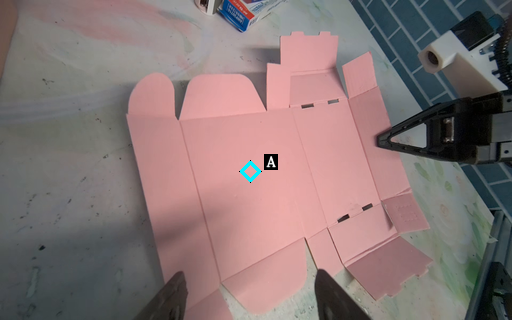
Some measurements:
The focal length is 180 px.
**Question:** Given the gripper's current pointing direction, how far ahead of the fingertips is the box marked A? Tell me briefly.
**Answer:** About 11.3cm.

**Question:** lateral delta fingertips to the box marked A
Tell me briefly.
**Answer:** It's 0.3cm right.

